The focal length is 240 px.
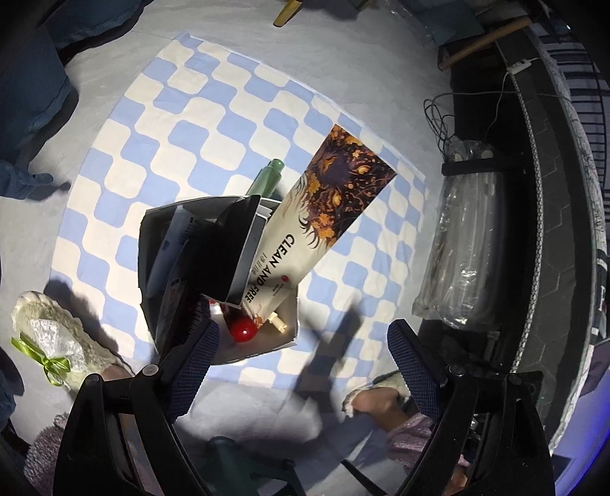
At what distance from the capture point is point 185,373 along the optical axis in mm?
72

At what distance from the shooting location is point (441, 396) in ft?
0.203

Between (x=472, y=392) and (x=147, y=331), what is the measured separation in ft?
1.145

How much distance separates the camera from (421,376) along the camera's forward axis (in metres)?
0.074

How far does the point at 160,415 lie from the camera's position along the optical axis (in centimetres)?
4.6

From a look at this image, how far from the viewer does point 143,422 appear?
0.138ft

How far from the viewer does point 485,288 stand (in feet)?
1.591

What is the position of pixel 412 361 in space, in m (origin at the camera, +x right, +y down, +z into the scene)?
(0.046, 0.043, 0.084)

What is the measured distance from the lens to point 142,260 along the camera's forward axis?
26.4cm

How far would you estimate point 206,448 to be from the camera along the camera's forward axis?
1.022 ft

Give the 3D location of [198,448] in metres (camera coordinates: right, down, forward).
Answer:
(-0.193, 0.357, 0.302)
